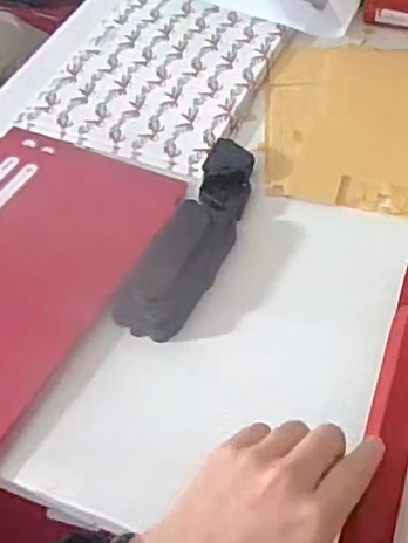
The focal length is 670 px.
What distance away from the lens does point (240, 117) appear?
58.0cm

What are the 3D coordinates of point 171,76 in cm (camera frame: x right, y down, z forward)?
(-3.0, -18.3, 61.6)

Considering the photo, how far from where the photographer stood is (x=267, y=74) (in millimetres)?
609

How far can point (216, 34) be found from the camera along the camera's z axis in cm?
65.0

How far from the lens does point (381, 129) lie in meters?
0.559

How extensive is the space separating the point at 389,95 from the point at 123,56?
10.06 inches

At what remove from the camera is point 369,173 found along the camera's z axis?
0.528m

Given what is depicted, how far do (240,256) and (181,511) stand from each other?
0.210 metres

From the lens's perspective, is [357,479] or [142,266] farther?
[142,266]

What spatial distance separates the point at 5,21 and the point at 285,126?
1.790 feet

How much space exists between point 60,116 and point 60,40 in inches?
5.07

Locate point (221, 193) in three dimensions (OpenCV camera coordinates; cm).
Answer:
(1.4, -6.2, 52.3)

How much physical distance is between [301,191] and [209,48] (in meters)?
0.203

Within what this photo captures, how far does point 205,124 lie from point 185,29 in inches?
5.90

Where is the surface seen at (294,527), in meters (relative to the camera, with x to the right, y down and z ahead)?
(0.040, 0.109, 0.306)

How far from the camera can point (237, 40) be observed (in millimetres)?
641

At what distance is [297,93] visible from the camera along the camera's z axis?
0.594 meters

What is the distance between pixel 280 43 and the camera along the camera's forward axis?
0.634 metres

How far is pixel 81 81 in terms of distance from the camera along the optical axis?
62.1 cm
